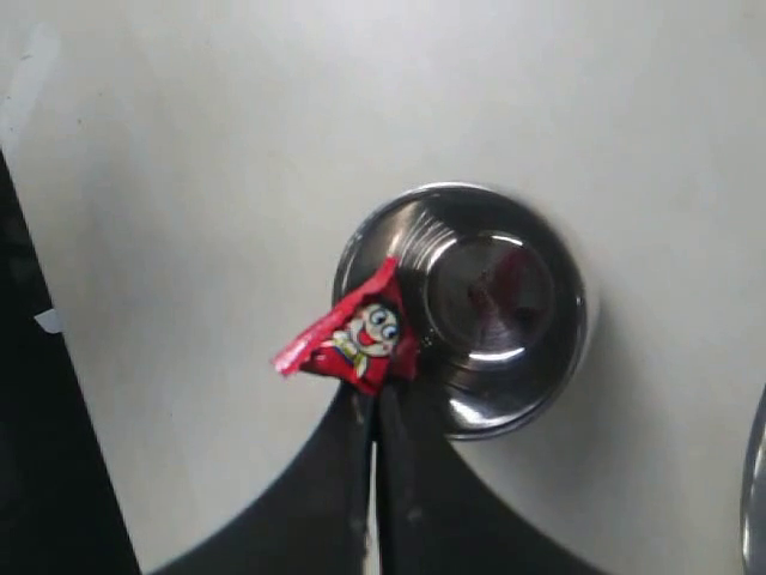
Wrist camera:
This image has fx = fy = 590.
what sideways move puts the gripper in line with the small rounded shiny steel cup at (500, 310) in centimeters? No need to be exact.
4 centimetres right
How deep is the small rounded shiny steel cup at (500, 310) relative to the fingertips, in the gripper's pointing direction in centimeters? No need to be exact.
8 centimetres
